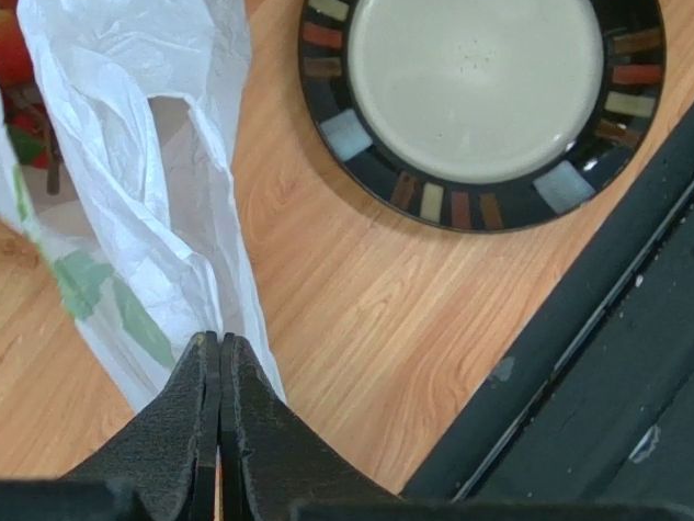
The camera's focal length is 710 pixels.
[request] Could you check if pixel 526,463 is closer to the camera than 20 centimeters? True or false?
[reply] false
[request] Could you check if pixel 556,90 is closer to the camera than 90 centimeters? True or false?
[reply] true
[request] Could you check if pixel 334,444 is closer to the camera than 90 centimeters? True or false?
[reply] true
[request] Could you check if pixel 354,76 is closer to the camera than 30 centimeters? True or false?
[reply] false
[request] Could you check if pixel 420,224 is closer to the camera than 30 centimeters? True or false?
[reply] false
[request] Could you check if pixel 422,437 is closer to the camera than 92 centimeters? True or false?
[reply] true
